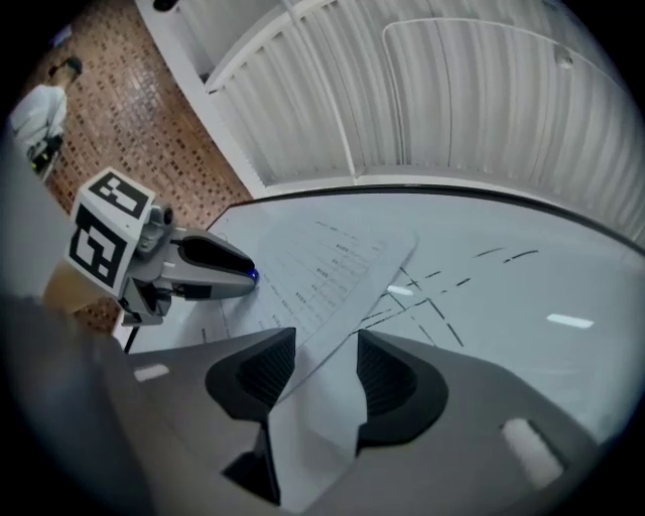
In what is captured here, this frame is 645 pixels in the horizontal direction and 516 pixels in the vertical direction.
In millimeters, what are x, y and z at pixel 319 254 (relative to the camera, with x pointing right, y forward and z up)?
(-4, 164, 1)

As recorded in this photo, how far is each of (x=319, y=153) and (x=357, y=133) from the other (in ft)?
1.440

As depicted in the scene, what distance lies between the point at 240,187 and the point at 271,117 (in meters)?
0.848

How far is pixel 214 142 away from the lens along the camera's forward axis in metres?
1.169

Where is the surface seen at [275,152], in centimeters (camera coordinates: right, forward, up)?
(-56.2, 153.5, 120.3)

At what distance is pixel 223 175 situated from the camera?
53.84 inches

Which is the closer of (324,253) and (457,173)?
(324,253)

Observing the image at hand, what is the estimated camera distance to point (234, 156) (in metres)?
1.397

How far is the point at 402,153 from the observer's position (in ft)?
3.299

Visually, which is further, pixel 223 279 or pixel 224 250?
pixel 224 250

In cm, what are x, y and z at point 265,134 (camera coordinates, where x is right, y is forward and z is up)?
(-64.8, 136.9, 134.8)

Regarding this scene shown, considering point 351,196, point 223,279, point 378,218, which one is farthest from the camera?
point 351,196

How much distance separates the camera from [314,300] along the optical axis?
132 millimetres

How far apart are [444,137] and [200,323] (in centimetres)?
149.5

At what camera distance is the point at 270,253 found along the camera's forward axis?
0.653ft

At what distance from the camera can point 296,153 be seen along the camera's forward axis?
1.447 m

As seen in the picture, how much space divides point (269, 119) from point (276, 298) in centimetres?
184.7

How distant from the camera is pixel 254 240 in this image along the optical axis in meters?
0.242

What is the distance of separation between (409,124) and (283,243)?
128.2 centimetres

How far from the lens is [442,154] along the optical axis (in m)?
0.838

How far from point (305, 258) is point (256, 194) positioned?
1976 mm

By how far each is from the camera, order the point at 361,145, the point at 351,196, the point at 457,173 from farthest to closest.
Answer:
the point at 361,145, the point at 457,173, the point at 351,196

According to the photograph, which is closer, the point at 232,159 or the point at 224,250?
the point at 224,250
